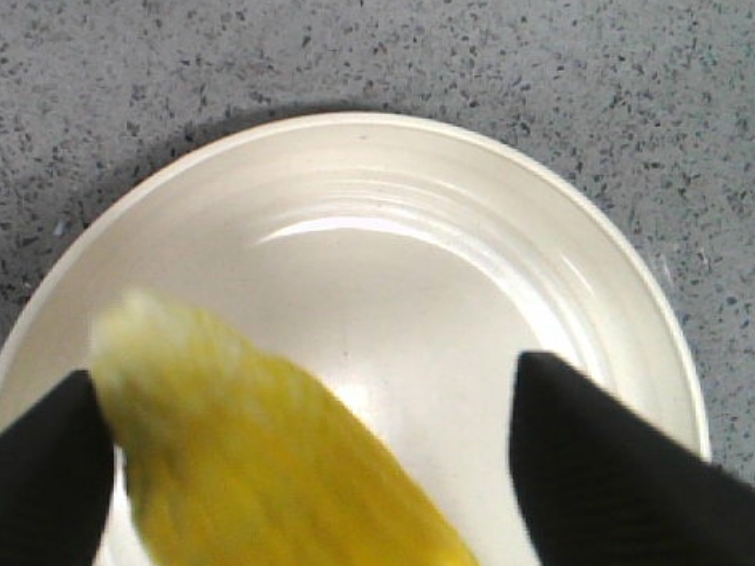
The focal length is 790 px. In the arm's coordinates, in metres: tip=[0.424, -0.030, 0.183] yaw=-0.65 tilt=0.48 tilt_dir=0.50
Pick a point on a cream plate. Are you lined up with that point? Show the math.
Cream plate: pixel (396, 254)
Where the gripper would land: (296, 400)
Gap right in the image ≈ 0.050 m
Gap up in the image ≈ 0.025 m
Image right, in the arm's axes = (cos(yaw), sin(yaw)) = (cos(-0.65), sin(-0.65)) = (0.796, -0.605)
Image up, in the arm's axes = (-sin(yaw), cos(yaw)) = (0.605, 0.796)
Move = gap right · image right + gap up · image up = 0.050 · (0.796, -0.605) + 0.025 · (0.605, 0.796) = (0.055, -0.010) m
Goal = tip + move = (0.424, -0.030) + (0.055, -0.010) = (0.479, -0.040) m
Length of the move = √(0.055² + (-0.010)²) = 0.056 m
Lined up (within 0.02 m)? 0.056 ≥ 0.02, so no
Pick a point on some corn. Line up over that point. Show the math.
Corn: pixel (286, 523)
Where the gripper would land: (296, 400)
Gap right in the image ≈ -0.002 m
Gap up in the image ≈ -0.017 m
Image right, in the arm's axes = (cos(yaw), sin(yaw)) = (cos(-0.65), sin(-0.65)) = (0.796, -0.605)
Image up, in the arm's axes = (-sin(yaw), cos(yaw)) = (0.605, 0.796)
Move = gap right · image right + gap up · image up = -0.002 · (0.796, -0.605) + (-0.017) · (0.605, 0.796) = (-0.012, -0.012) m
Goal = tip + move = (0.424, -0.030) + (-0.012, -0.012) = (0.412, -0.042) m
Length of the move = √((-0.012)² + (-0.012)²) = 0.017 m
Lined up before the move (within 0.02 m)? 0.017 < 0.02, so yes
